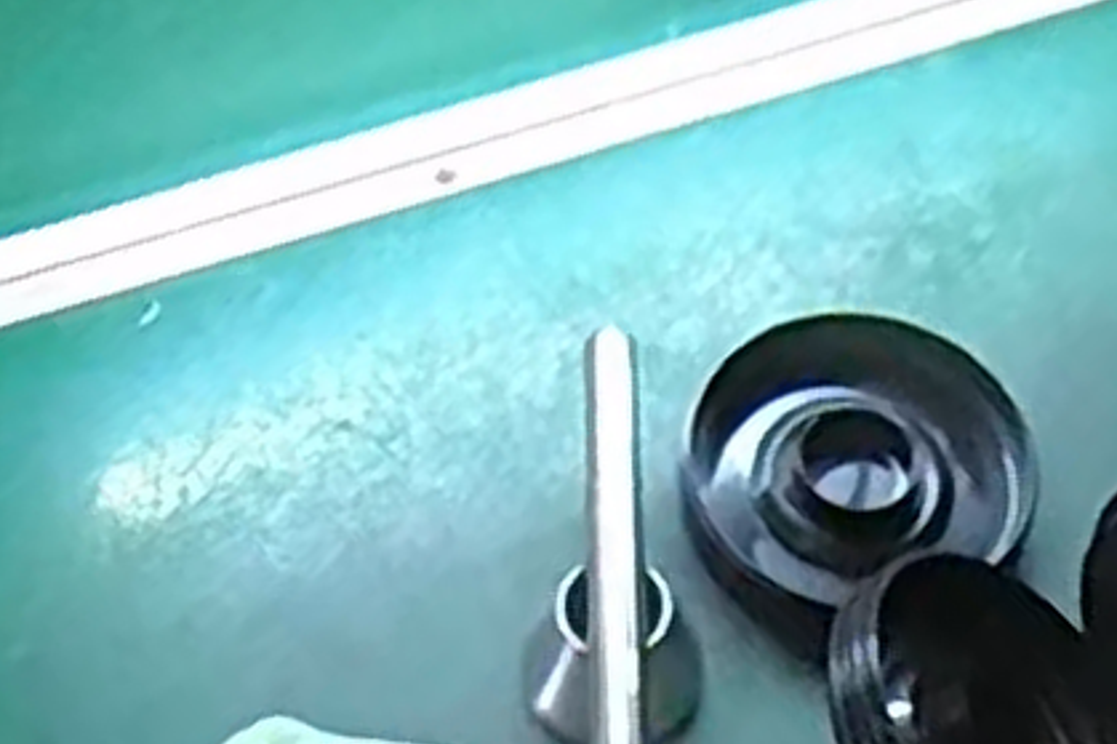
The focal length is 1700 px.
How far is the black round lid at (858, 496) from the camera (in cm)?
63.0
